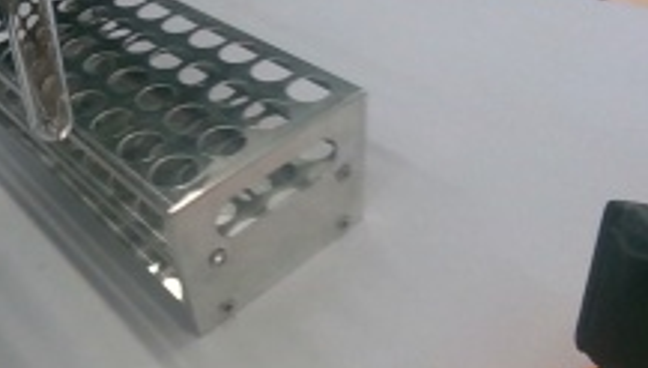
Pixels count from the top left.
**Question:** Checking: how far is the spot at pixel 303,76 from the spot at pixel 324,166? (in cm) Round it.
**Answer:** 4 cm

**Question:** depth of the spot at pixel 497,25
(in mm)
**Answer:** 457 mm

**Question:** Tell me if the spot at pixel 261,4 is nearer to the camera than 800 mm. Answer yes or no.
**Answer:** yes

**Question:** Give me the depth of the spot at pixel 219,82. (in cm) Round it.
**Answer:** 28 cm

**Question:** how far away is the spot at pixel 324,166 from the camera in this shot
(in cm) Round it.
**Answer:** 28 cm

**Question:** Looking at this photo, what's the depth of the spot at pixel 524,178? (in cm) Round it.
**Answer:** 34 cm

